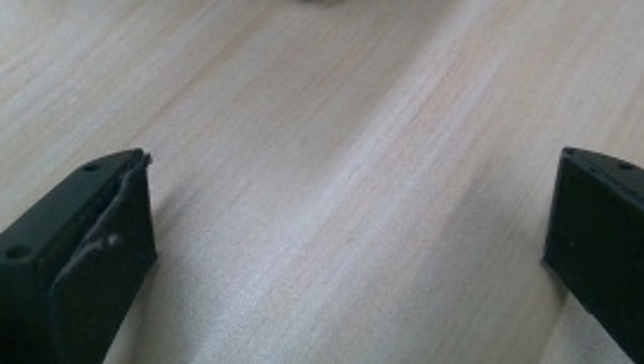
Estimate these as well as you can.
more distant of the spot at (x=59, y=22) / the spot at (x=257, y=320) - The spot at (x=59, y=22)
the spot at (x=471, y=228) distance to camera - 11.2 cm
3D distance between the spot at (x=363, y=172) and the spot at (x=450, y=226) - 2.2 cm
Euclidean the spot at (x=483, y=250)–the spot at (x=257, y=320) - 4.9 cm
range to the spot at (x=450, y=226) - 11.2 cm
